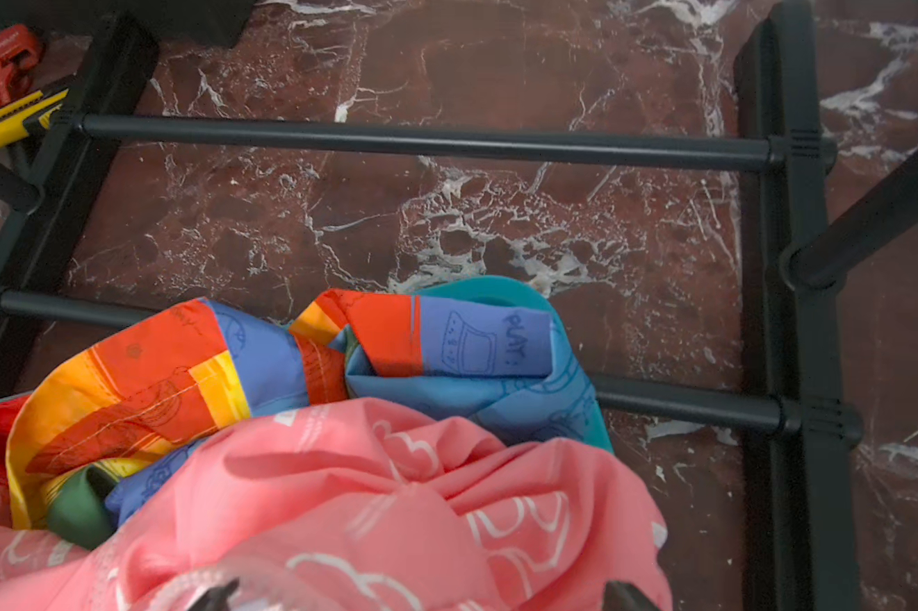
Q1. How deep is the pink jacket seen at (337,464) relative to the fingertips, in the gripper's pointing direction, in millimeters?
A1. approx. 50 mm

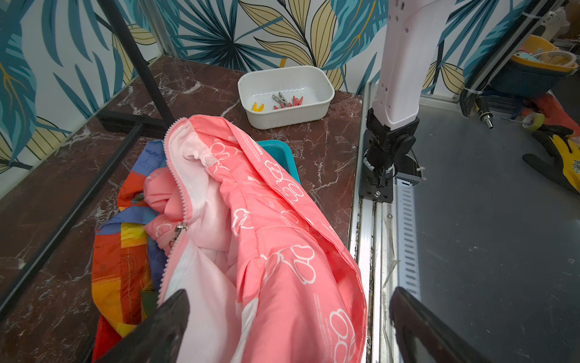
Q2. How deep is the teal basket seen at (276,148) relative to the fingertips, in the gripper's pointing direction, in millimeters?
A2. approx. 305 mm

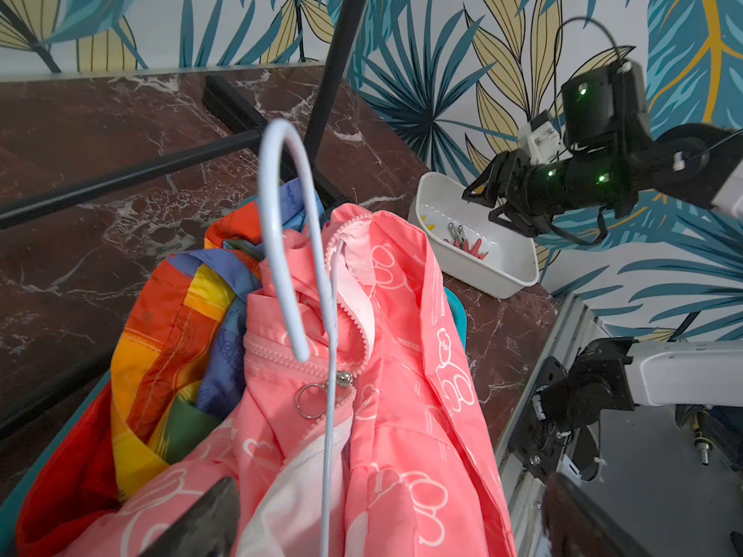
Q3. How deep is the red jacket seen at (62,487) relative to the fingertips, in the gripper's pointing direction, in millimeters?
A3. approx. 53 mm

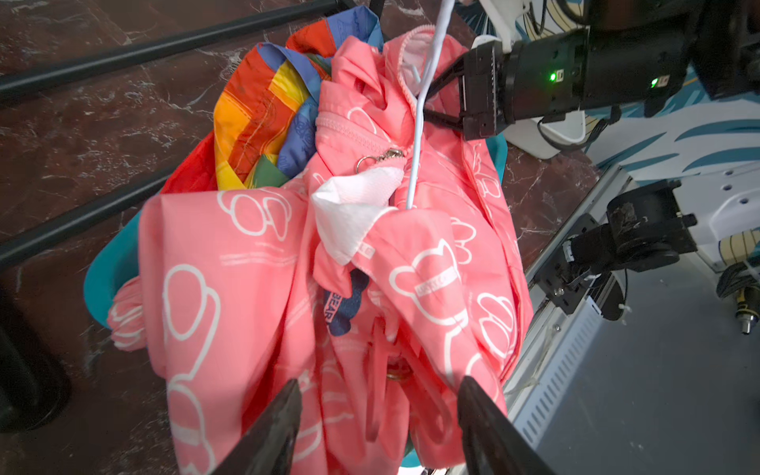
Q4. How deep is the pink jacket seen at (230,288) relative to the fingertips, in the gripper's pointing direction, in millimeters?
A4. approx. 28 mm

